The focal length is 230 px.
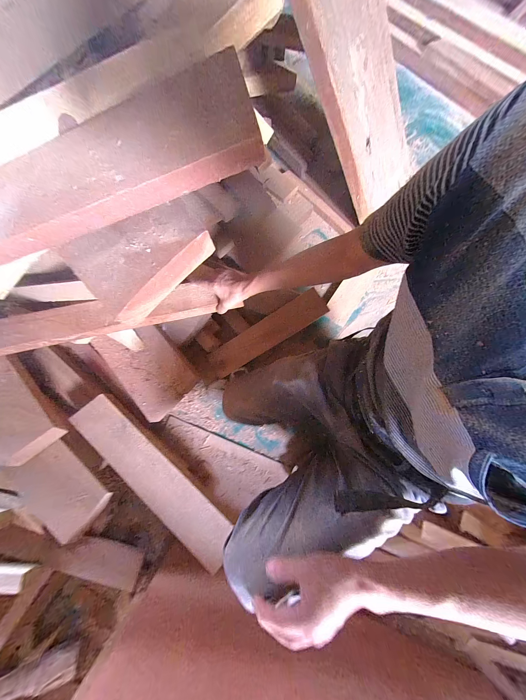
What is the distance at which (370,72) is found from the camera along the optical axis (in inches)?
28.97

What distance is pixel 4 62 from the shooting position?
339 mm

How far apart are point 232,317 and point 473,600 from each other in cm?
75.1

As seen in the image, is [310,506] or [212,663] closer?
[310,506]

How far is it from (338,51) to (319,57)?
0.07 m

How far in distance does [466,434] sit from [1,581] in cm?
103.3

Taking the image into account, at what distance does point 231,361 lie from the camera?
0.78m

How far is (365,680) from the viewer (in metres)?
0.60

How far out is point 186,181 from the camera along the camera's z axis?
0.29m

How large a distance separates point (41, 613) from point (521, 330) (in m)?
1.13

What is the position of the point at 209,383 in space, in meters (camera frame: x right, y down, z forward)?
(-0.184, 0.116, 0.776)

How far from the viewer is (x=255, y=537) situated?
367mm

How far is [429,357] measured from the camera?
26.9 centimetres

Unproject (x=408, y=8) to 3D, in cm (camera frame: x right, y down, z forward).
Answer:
(72.8, -171.1, 113.0)

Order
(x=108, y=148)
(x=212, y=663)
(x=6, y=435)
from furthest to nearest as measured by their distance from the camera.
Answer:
(x=6, y=435) > (x=212, y=663) > (x=108, y=148)

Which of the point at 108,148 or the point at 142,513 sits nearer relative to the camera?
the point at 108,148

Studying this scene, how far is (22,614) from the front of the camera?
1.903 feet

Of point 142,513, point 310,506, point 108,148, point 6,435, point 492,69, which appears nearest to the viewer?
point 108,148

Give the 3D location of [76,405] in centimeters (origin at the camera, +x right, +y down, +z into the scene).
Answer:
(-56.9, 16.9, 68.9)

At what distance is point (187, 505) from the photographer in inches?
22.88

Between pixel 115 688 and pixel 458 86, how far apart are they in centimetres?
257.4

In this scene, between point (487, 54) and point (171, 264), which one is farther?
point (487, 54)

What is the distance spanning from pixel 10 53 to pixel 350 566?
899mm
